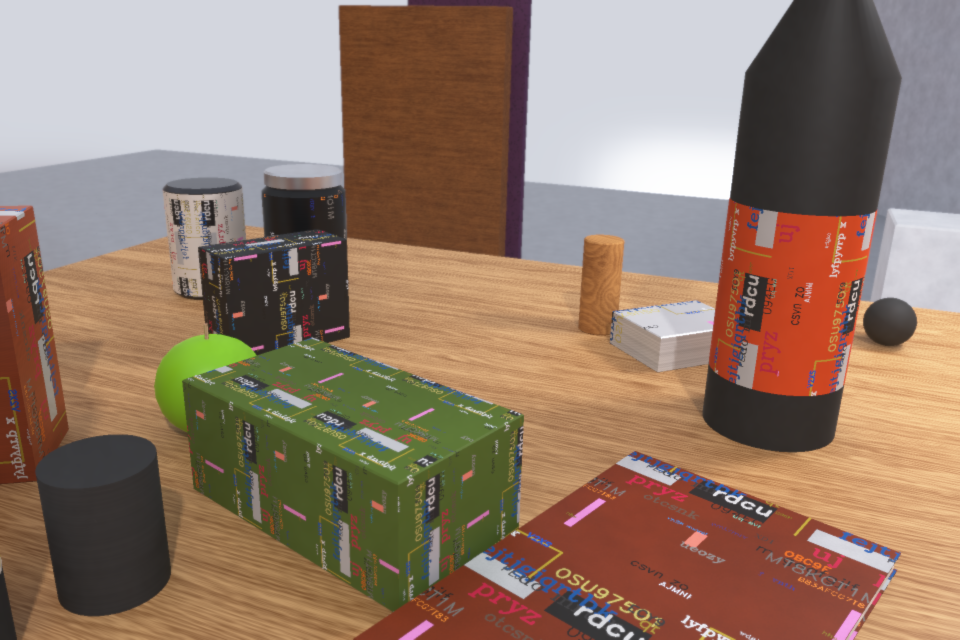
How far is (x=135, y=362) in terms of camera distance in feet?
2.086

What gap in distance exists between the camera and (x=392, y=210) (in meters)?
3.319

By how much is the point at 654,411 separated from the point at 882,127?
0.234m

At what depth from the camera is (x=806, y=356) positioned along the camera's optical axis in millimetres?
497

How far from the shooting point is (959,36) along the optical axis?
3.907 metres

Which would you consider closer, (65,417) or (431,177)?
(65,417)

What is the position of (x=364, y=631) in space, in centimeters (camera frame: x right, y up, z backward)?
(-4.9, -13.1, -33.7)

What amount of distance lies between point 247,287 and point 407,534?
329mm

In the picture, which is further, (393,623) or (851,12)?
(851,12)

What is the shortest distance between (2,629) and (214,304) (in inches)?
13.43

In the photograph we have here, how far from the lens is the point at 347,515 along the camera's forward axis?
14.51 inches

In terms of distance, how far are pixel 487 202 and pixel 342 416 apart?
2.801 meters

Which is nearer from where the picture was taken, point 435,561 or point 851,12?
point 435,561

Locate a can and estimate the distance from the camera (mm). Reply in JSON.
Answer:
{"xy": [200, 225], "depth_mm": 761}

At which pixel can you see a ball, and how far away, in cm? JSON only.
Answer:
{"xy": [890, 321], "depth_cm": 68.8}

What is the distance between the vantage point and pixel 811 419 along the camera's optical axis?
0.513m

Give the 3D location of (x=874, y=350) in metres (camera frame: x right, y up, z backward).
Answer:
(0.345, -0.027, -0.700)

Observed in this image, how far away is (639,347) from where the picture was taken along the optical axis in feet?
2.162

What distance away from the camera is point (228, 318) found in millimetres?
618
